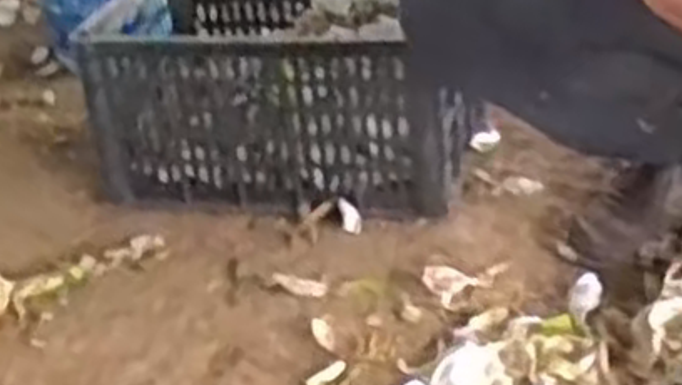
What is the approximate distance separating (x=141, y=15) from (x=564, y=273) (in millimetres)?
653

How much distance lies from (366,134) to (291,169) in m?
0.101

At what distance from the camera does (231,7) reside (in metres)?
1.571

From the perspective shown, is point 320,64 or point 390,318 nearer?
point 390,318

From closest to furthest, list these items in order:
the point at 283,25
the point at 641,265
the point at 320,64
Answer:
the point at 641,265, the point at 320,64, the point at 283,25

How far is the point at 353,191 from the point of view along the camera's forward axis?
4.508 feet

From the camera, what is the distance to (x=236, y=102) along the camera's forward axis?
1.383 metres

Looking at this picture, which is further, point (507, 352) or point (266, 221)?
point (266, 221)

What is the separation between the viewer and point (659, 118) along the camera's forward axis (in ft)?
3.991

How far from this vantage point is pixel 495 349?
1103mm

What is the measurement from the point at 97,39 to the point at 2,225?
28.3 cm

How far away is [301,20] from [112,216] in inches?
13.46

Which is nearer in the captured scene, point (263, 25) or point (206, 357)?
point (206, 357)

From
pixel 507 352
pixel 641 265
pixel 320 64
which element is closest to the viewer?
pixel 507 352

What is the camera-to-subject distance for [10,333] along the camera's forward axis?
1.248m

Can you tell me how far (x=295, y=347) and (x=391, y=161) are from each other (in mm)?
281

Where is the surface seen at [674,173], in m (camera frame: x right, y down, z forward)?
(0.342, -0.020, 1.244)

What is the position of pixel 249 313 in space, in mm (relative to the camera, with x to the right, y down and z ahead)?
(-94, 125, 1238)

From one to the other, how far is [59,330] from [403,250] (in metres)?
0.378

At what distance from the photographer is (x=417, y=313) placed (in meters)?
1.179

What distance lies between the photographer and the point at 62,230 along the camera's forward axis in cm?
151.3

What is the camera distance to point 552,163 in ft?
4.769

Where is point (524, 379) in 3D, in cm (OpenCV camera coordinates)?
(16.4, 16.7, 108.2)
